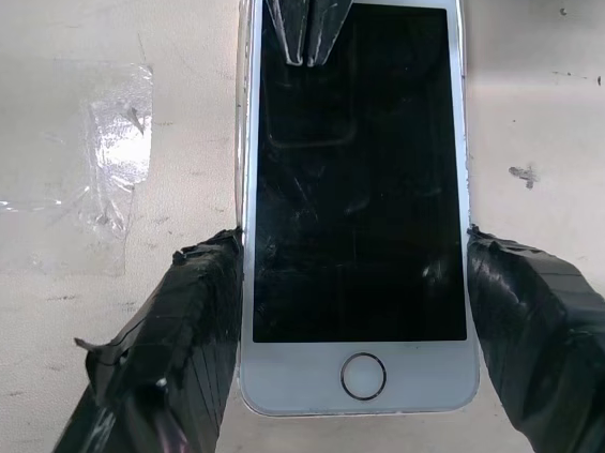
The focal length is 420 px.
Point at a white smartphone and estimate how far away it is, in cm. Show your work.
Pixel: (357, 321)
Endpoints: (242, 189), (466, 185)
Apparent size = sqrt((466 - 242)^2 + (189 - 185)^2) = 224 px
Physical size: about 5.5 cm
Depth = focal length * physical size / apparent size = 420 * 5.5 / 224 = 10.3 cm
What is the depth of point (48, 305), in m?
0.105
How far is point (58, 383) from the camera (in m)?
0.103
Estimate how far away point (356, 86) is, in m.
0.106
